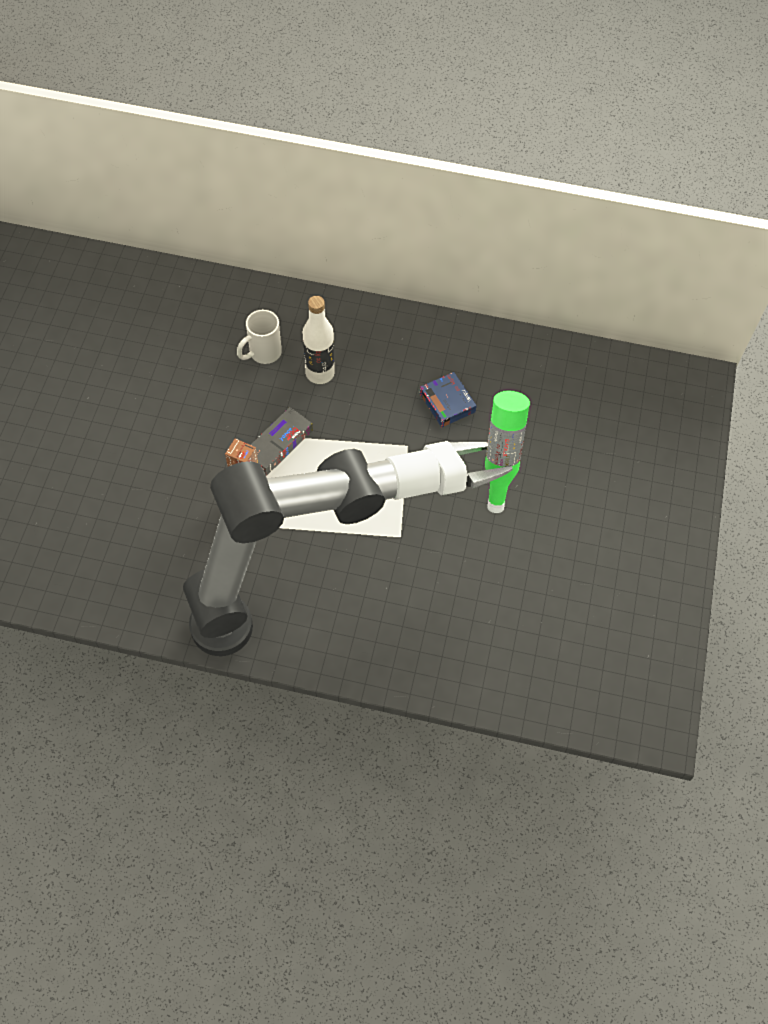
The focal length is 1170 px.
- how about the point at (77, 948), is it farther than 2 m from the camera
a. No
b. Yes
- b.
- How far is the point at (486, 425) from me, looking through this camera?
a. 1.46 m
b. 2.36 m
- b.
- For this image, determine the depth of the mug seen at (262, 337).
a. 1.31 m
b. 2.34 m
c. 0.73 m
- b.
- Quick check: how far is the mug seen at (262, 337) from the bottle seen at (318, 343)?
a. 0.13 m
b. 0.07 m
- a.
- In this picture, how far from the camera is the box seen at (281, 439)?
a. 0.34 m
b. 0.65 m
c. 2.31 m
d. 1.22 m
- c.
